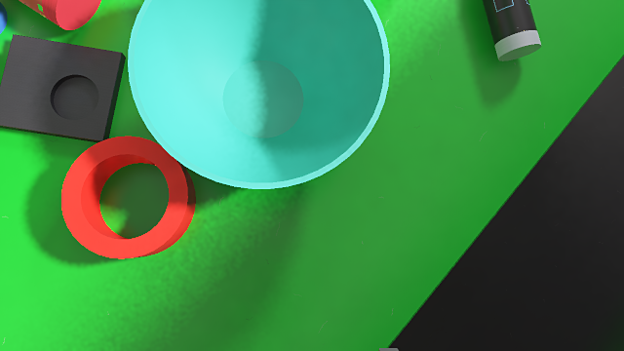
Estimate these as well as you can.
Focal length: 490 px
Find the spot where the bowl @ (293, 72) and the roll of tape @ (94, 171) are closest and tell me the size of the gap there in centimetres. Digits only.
2.0
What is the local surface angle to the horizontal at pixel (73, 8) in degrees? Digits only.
90
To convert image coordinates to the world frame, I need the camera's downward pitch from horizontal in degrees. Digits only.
81
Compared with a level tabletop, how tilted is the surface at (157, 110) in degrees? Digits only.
72
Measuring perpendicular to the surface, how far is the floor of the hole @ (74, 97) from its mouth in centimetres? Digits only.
0.8
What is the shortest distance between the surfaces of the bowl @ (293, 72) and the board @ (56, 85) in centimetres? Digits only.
7.2
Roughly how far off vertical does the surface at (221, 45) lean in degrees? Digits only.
40
